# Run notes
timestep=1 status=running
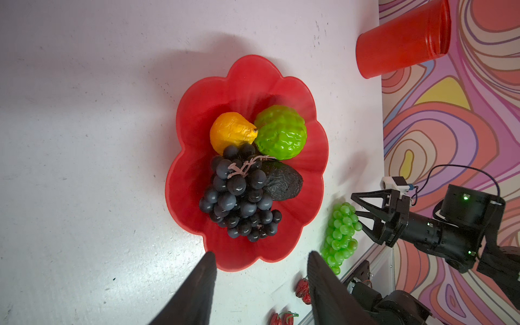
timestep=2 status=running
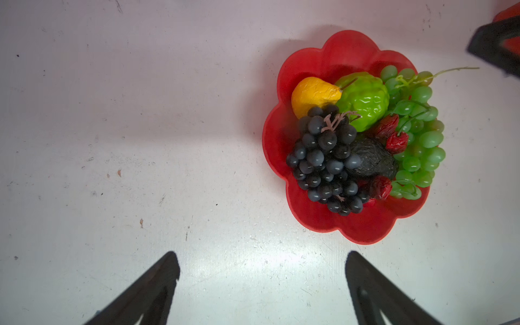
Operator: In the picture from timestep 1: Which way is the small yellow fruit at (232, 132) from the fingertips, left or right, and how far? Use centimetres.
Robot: Maybe 3.0 cm to the left.
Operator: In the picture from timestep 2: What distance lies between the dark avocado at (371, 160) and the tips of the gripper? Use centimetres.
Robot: That's about 20.1 cm.
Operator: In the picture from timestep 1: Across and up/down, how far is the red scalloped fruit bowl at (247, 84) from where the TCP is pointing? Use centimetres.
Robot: Needs 1.5 cm to the left and 6.3 cm up to point at the red scalloped fruit bowl at (247, 84).
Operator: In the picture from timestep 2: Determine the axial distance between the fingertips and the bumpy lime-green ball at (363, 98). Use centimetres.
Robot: About 16.1 cm along the axis.
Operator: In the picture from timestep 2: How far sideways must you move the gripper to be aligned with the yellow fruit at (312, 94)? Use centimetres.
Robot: 6.3 cm to the right.
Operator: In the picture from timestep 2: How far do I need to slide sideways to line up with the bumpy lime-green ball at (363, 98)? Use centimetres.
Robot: About 12.4 cm to the right.
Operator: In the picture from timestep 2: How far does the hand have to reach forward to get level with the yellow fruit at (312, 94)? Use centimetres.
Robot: 16.2 cm in the pointing direction.
